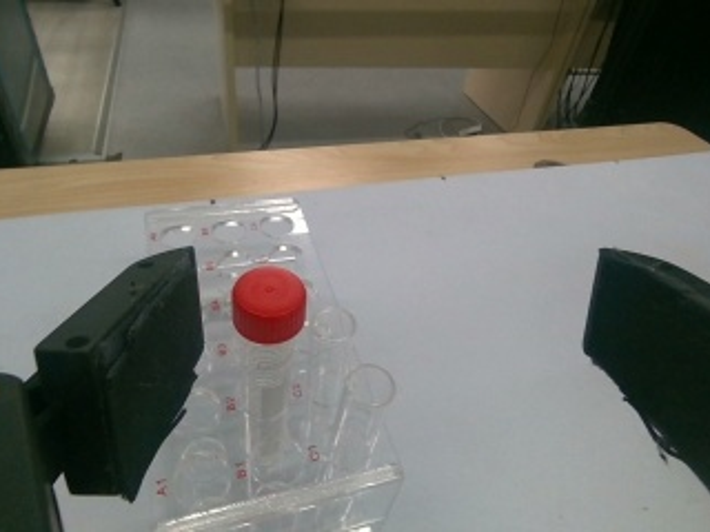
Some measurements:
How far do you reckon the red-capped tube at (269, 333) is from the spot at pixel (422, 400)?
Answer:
approximately 15 cm
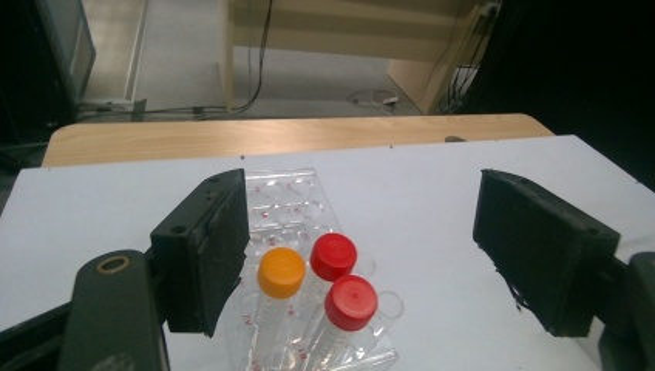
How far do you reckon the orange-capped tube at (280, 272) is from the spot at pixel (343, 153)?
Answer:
approximately 29 cm
